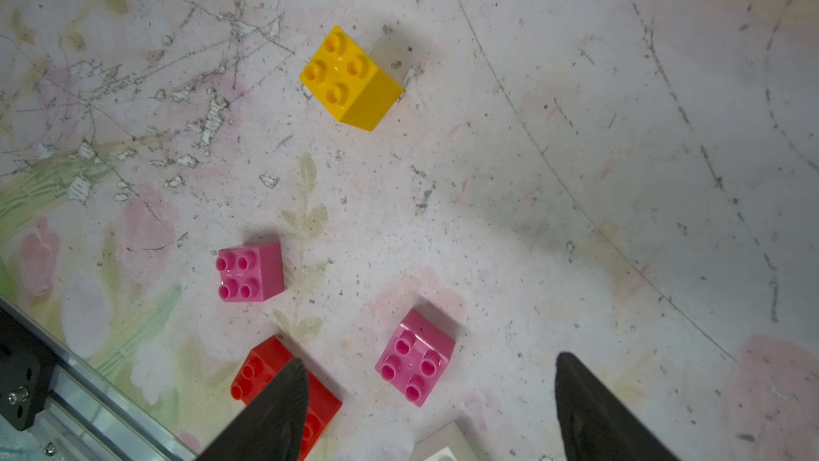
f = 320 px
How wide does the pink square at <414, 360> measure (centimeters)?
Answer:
Approx. 3.1cm
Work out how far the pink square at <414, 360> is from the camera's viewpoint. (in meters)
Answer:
Approx. 0.173m
